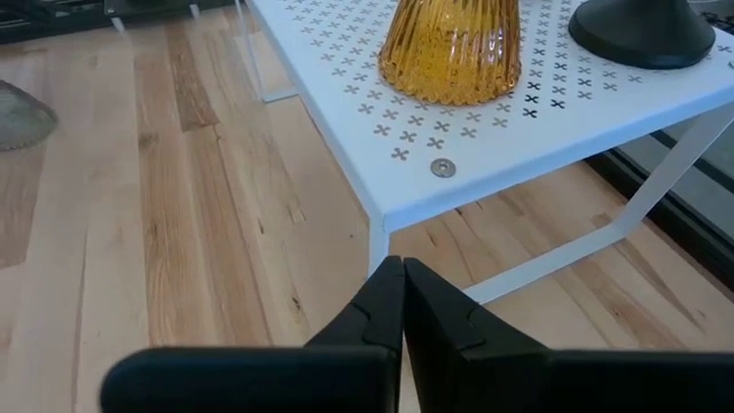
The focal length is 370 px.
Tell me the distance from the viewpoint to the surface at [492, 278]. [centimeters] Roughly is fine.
28 centimeters
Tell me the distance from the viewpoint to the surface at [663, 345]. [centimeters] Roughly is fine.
25 centimeters
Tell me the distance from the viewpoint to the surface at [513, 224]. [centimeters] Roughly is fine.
32 centimeters
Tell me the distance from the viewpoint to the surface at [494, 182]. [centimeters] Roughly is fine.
14 centimeters
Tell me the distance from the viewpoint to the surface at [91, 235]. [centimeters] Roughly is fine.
31 centimeters
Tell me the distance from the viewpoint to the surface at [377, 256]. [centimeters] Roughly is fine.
15 centimeters
